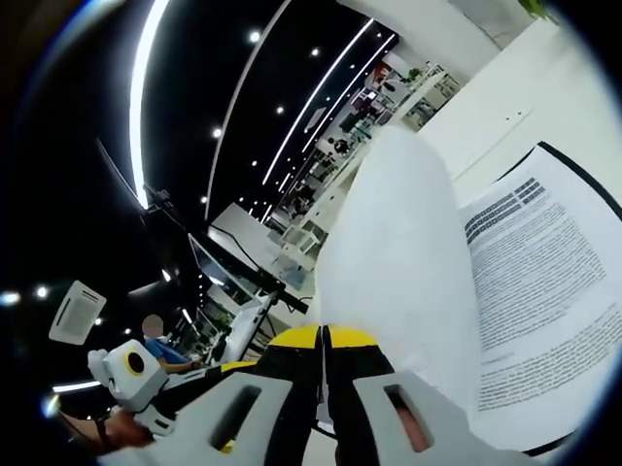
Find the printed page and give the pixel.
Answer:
(544, 263)

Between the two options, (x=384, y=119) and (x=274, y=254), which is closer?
(x=384, y=119)

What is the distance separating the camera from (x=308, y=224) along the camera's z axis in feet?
10.858

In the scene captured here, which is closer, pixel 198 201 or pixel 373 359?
pixel 373 359

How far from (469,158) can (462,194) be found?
0.346ft

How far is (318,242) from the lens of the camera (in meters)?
3.236

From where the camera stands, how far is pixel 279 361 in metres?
0.072

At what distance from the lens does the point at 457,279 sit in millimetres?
175

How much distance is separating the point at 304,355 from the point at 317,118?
640.6cm

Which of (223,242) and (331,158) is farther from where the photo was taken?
(331,158)

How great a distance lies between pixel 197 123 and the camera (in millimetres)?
2377

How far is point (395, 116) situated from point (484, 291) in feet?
9.241

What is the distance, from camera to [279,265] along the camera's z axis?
167.76 inches

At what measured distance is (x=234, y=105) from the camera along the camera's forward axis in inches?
89.23

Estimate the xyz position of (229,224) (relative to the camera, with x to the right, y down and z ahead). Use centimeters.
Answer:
(-212.7, -30.7, 458.0)

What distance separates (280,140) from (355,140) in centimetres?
200.7

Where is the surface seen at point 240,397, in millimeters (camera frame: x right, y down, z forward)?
(-25, 51, 47)

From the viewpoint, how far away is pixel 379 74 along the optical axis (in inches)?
196.73
